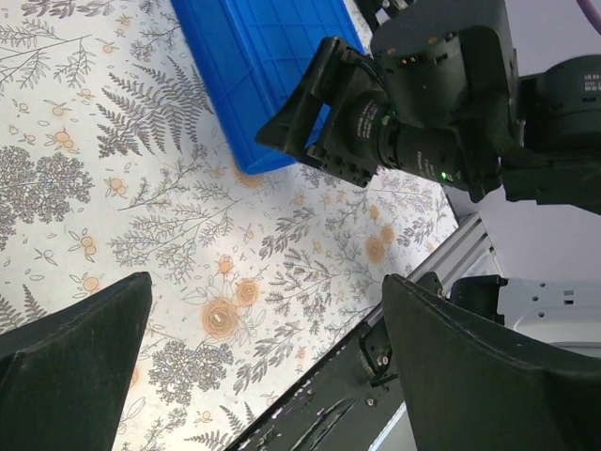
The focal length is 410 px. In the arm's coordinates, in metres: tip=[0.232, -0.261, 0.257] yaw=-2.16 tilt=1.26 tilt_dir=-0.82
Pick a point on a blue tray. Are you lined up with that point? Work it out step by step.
Blue tray: at (258, 55)
Spot straight below the gripper: (102, 323)
Offset right in the picture ~ 0.093 m
Offset up in the picture ~ 0.258 m
Picture right, in the arm's axes = (cos(yaw), sin(yaw)) = (cos(-2.16), sin(-2.16)) = (-0.556, -0.831)
Picture up, in the arm's axes = (-sin(yaw), cos(yaw)) = (0.831, -0.556)
Move = offset right * picture right + offset up * picture up = 0.093 * (-0.556, -0.831) + 0.258 * (0.831, -0.556) = (0.163, -0.221) m
Target = tip + move = (0.232, -0.261) + (0.163, -0.221) = (0.395, -0.482) m
Length of the move = sqrt(0.163**2 + (-0.221)**2) = 0.275 m
Lined up (within 0.02 m)? 0.275 >= 0.02, so no
